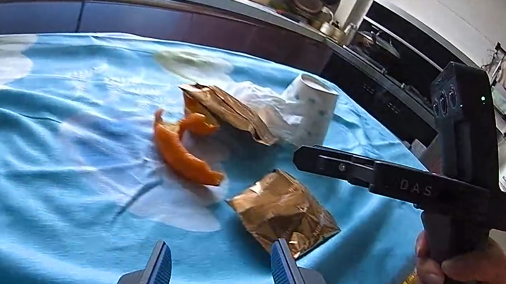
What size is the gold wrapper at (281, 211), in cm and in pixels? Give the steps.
Real size ≈ 6.8 cm
Edge pixels: (260, 180), (308, 250)
Size in the image = √((308 - 260)² + (250 - 180)²) = 85 px
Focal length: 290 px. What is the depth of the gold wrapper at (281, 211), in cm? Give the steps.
Depth = focal length × real size / size in the image = 290 × 6.8 / 85 = 23.2 cm
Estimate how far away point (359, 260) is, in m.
0.233
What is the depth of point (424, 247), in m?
0.190
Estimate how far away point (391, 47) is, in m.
1.364
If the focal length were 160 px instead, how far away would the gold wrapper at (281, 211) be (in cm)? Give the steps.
Depth = focal length × real size / size in the image = 160 × 6.8 / 85 = 12.8 cm
